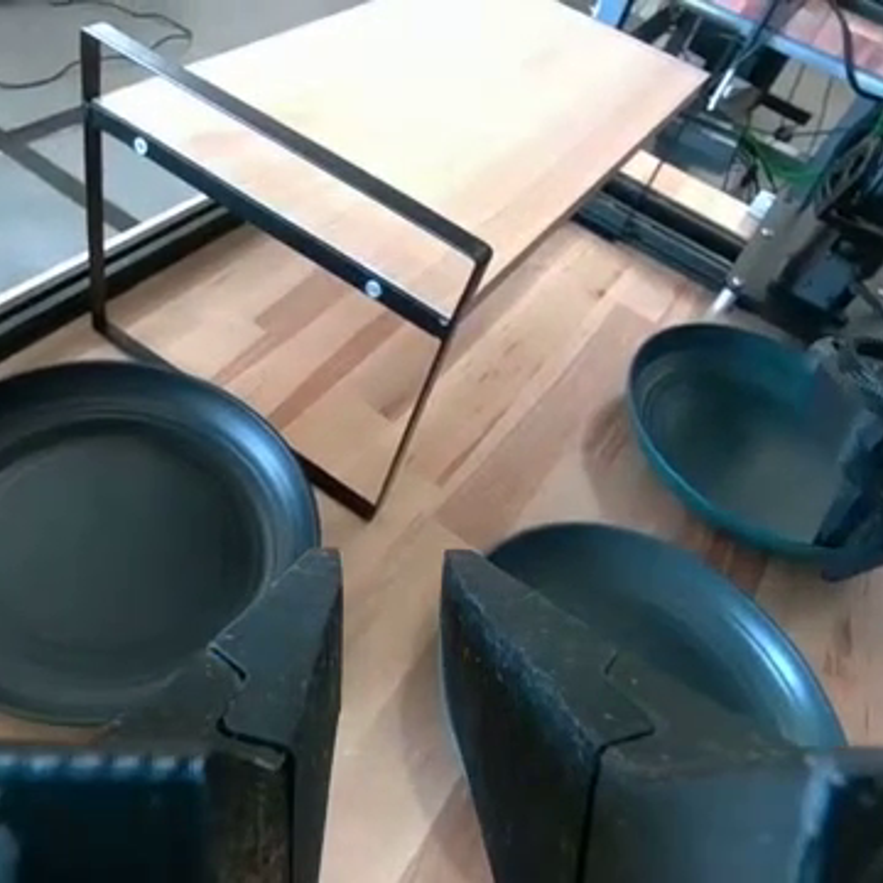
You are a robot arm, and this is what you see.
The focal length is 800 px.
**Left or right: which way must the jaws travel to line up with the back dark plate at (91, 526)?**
left

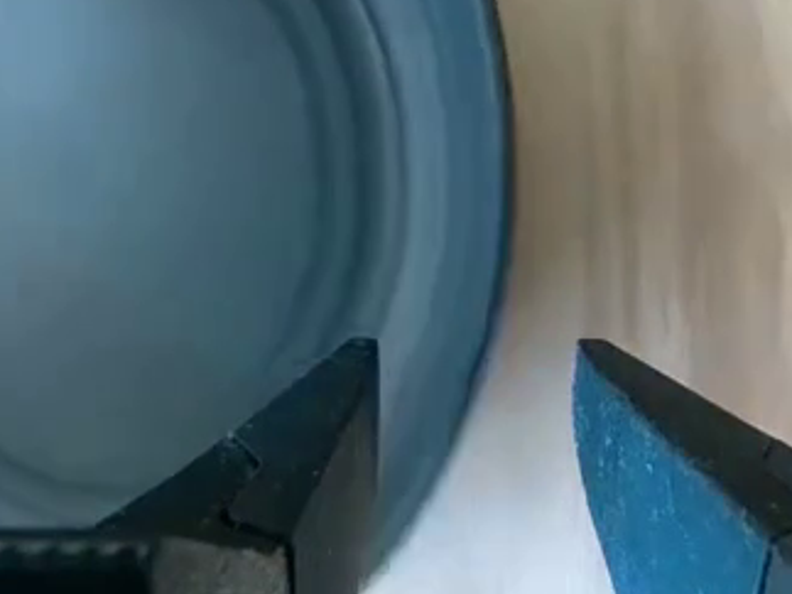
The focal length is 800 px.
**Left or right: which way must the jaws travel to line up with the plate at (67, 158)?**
left

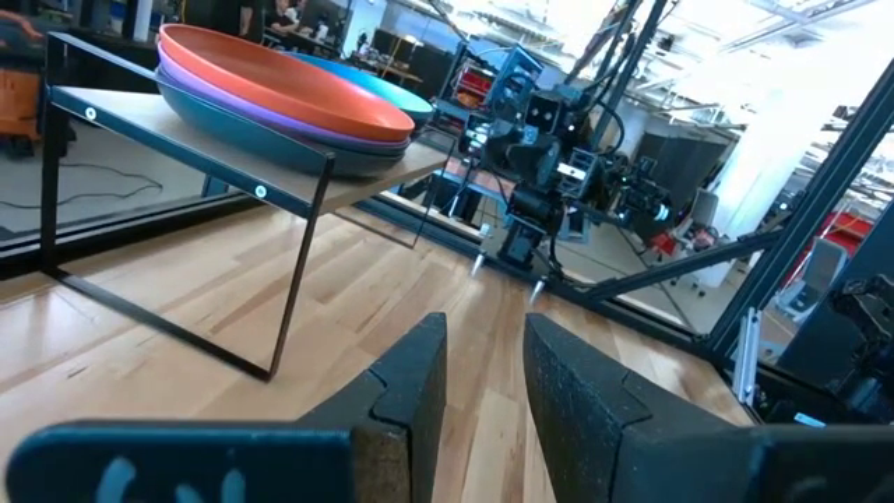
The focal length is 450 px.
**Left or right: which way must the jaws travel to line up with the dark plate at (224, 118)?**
left

